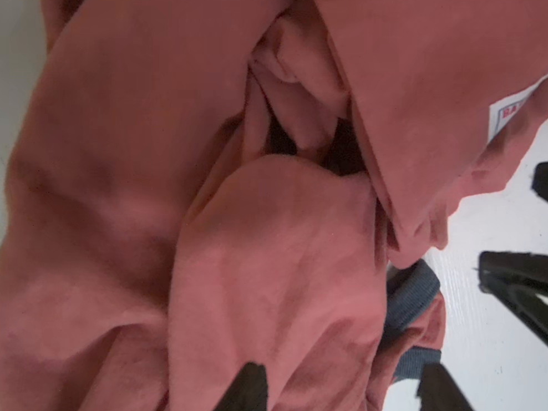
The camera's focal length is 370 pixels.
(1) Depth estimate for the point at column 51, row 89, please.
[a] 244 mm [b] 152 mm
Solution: [b] 152 mm
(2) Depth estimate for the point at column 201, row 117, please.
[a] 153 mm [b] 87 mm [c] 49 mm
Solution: [a] 153 mm
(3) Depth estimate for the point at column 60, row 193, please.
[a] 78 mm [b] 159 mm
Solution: [b] 159 mm
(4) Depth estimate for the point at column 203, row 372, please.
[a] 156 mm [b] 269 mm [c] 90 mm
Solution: [a] 156 mm
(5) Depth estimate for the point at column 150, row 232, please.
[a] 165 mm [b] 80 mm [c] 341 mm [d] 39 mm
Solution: [a] 165 mm
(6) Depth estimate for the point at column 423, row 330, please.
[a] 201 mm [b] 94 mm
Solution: [a] 201 mm
